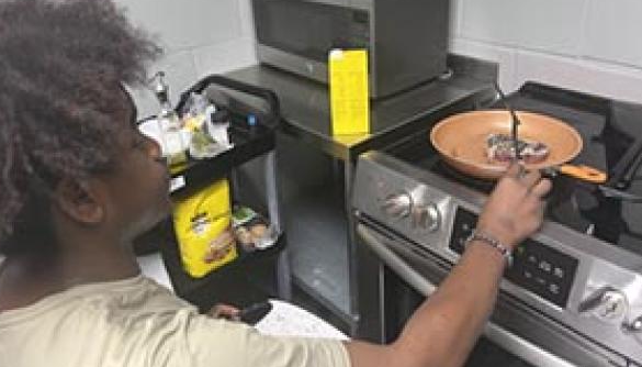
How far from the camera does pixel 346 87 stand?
1.19 m

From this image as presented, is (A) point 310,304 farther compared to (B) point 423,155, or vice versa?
(A) point 310,304

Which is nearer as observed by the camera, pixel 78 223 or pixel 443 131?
pixel 78 223

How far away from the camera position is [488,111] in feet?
3.80

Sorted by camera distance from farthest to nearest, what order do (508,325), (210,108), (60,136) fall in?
1. (210,108)
2. (508,325)
3. (60,136)

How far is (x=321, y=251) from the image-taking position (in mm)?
1606

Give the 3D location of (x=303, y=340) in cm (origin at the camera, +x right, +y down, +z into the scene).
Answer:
(-2, 17, 66)

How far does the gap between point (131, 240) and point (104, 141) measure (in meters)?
0.17

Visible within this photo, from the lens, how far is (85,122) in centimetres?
58

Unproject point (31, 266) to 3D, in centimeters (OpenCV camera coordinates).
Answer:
(-31, 9, 68)

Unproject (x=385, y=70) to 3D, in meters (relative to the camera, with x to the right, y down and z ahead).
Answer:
(0.14, -0.24, 1.32)

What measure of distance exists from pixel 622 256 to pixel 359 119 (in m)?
0.58

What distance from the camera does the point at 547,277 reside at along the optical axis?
811mm

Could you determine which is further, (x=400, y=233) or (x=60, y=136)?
(x=400, y=233)

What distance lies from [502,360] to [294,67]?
85cm

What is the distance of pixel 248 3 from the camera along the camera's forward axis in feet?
5.11

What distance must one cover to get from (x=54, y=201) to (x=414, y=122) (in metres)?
0.79

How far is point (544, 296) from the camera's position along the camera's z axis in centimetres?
82

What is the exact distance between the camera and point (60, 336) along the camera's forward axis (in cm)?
61

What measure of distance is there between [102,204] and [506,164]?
0.60 m

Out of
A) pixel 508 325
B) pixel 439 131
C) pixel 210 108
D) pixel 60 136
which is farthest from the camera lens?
pixel 210 108

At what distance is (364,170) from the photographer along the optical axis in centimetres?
105

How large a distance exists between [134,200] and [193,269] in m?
0.58
